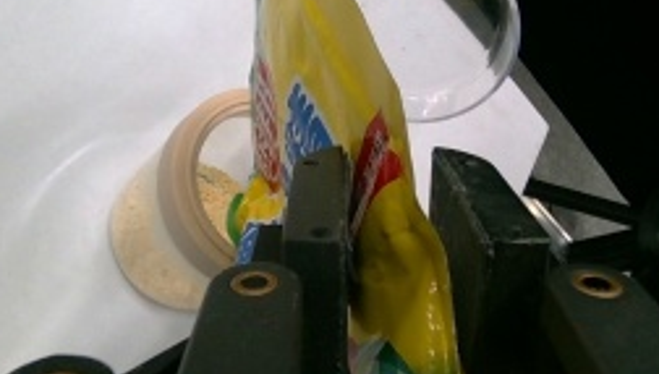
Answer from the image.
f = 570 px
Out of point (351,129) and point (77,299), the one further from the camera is point (77,299).
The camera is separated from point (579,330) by 0.066 meters.
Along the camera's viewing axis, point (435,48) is 0.213 meters out.
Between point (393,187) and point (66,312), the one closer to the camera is point (393,187).
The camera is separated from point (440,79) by 0.217 meters.
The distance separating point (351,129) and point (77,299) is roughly 0.201 meters.
